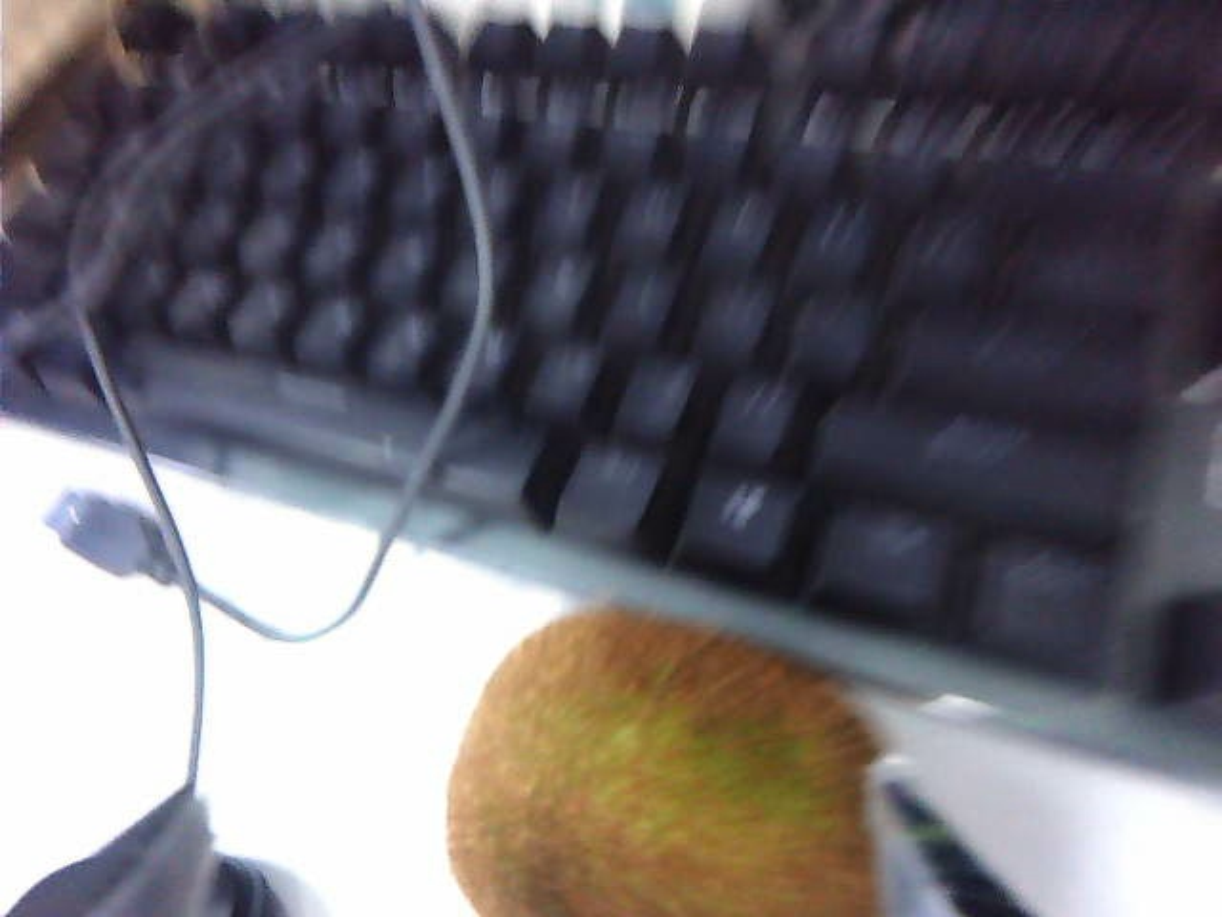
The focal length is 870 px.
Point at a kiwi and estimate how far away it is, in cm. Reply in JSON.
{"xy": [659, 774], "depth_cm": 12.5}
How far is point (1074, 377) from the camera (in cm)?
14.3
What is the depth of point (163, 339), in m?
0.203
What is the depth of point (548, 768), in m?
0.130
